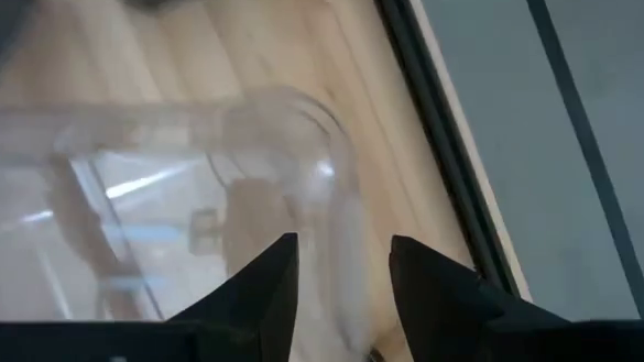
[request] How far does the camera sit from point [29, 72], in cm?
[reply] Somewhere near 25.5cm.
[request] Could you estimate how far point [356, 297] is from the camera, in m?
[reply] 0.298m.
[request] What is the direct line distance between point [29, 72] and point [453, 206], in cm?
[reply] Looks like 35.4cm.
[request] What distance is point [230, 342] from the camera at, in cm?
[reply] 4.2cm, roughly.
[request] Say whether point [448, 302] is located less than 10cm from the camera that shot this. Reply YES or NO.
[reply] YES
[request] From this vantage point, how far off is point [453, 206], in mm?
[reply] 321mm from the camera.
